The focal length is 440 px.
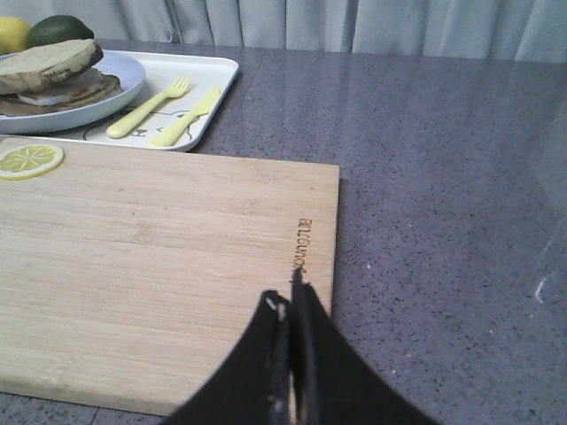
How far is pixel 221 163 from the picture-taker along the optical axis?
1.324 feet

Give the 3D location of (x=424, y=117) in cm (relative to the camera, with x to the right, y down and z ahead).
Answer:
(17.3, -10.2, 52.6)

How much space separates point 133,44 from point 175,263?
0.56 meters

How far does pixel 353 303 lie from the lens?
296mm

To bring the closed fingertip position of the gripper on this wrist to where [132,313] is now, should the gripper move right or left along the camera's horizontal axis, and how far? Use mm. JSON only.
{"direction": "left", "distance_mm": 93}

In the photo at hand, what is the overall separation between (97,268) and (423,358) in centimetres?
21.7

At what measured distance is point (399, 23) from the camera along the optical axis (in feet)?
2.25

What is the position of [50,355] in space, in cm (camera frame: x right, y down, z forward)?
(-12.8, 8.5, 24.5)

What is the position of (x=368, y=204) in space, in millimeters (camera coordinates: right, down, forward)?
(78, 2, 384)

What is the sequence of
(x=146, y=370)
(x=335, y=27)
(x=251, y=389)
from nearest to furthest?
1. (x=251, y=389)
2. (x=146, y=370)
3. (x=335, y=27)

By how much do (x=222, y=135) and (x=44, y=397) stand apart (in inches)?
12.15

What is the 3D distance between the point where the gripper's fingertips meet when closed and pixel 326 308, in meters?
0.16

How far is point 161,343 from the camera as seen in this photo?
251mm

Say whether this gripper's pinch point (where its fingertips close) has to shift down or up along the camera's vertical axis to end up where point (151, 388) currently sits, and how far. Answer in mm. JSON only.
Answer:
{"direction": "down", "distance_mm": 65}

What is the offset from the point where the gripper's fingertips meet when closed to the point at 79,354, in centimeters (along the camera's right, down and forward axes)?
(-11.5, 5.3, 12.9)

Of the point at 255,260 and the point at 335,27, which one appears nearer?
the point at 255,260

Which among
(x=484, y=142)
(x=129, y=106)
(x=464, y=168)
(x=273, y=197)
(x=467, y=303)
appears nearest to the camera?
(x=467, y=303)

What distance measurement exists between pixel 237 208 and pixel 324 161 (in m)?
0.13

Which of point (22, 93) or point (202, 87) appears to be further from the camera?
point (202, 87)

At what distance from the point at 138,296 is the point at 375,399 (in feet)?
0.78

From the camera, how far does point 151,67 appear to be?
63.3 centimetres

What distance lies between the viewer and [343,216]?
1.215 feet

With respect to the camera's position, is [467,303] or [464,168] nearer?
[467,303]

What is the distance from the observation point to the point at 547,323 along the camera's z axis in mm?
285

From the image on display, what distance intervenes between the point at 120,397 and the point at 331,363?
0.628 ft

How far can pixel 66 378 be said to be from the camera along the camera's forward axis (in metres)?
0.23

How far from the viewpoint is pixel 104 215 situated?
34.1 centimetres
